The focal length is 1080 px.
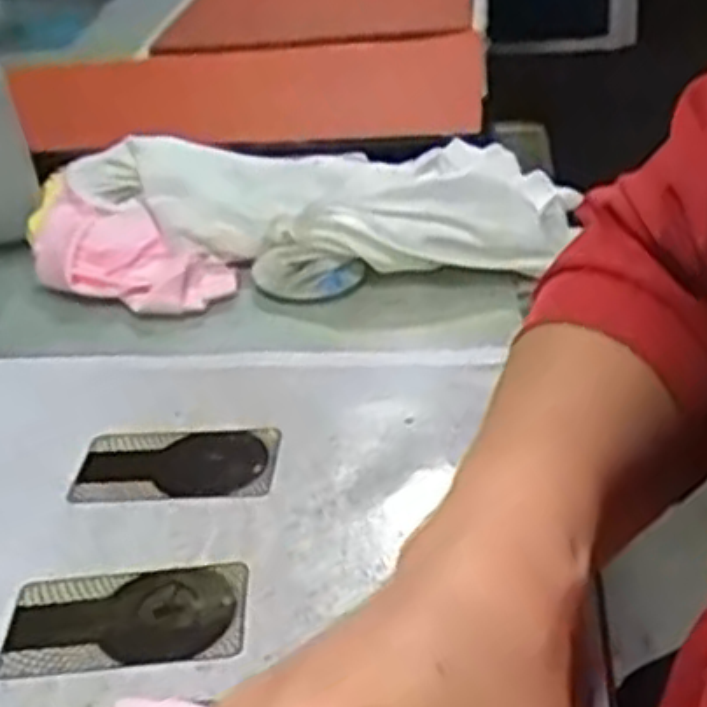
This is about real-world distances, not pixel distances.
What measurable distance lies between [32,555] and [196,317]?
7.88 inches

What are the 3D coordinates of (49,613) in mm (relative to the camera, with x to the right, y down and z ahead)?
(-113, 97, 400)

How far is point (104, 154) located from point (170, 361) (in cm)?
22.3

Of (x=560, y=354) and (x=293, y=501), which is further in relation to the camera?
(x=293, y=501)

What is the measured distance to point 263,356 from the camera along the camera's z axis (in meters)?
0.552

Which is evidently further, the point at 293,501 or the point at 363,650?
the point at 293,501

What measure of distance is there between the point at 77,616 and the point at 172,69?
2.211ft

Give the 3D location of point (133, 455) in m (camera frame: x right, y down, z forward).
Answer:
(-0.099, 0.046, 0.488)

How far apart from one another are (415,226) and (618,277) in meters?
0.253

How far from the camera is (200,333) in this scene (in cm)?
58.5

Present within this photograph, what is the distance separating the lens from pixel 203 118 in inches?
41.12

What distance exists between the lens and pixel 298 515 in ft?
1.422

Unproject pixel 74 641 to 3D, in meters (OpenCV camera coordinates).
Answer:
(-0.100, 0.103, 0.385)

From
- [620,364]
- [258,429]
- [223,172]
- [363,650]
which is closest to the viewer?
[363,650]

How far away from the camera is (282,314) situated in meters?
0.590

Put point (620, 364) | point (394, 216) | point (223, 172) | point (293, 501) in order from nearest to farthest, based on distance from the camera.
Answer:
point (620, 364), point (293, 501), point (394, 216), point (223, 172)

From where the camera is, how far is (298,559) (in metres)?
0.412

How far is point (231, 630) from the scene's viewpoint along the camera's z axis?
15.00 inches

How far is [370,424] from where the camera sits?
1.612 feet

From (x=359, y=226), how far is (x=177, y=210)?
0.129 m

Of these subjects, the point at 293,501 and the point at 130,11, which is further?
the point at 130,11

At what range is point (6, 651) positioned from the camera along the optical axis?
385mm

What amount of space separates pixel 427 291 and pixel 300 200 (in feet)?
0.439
